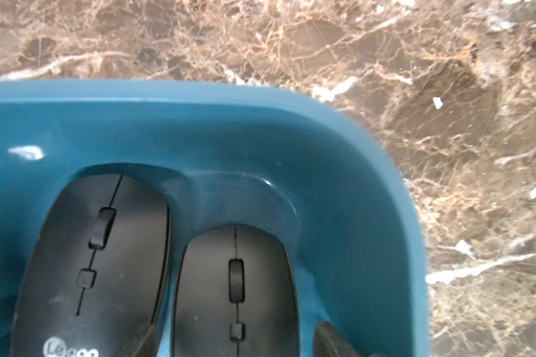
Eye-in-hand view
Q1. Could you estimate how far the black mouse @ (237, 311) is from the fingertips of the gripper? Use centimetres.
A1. My estimate: 0.9 cm.

